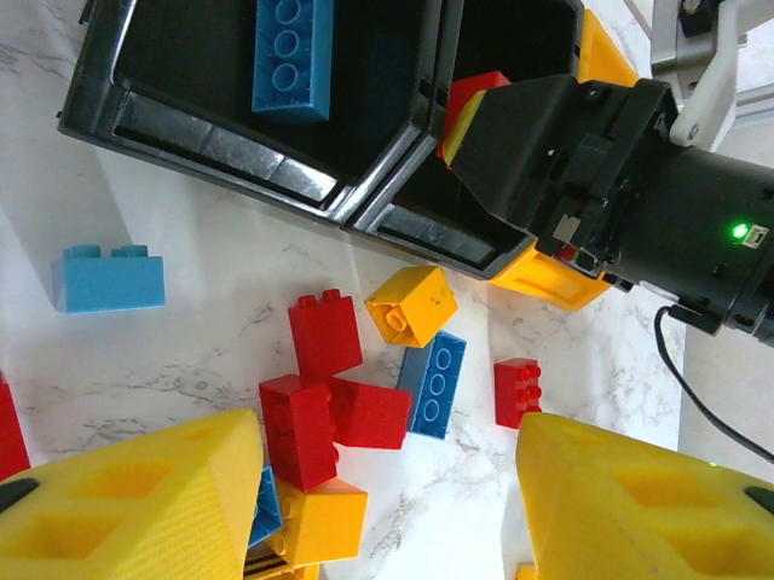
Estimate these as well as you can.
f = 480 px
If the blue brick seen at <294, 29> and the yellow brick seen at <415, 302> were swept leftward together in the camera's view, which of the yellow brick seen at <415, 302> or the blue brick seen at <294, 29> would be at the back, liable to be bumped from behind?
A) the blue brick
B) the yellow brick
B
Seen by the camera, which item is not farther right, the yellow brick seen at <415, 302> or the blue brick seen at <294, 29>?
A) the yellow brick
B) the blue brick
B
